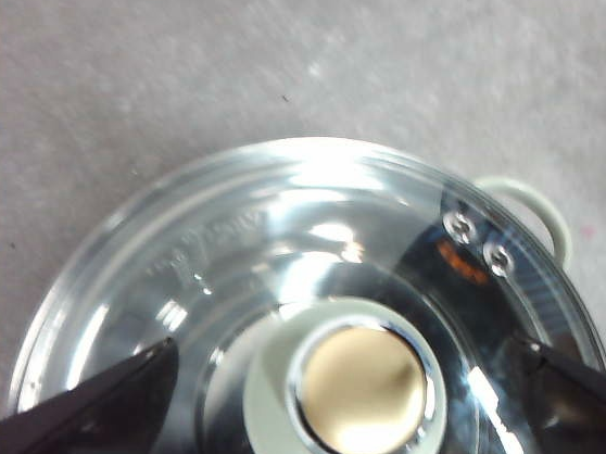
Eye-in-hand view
- tcp to the lid at [207, 273] along the approach axis, how far
- 0.117 metres forward.
- Do I correct left or right to get aligned with the lid at [207, 273]?
- Left for the lid at [207, 273].
- State the lateral offset of the knob at [353, 398] with respect to the gripper tips.
- Looks like 0.003 metres to the right.
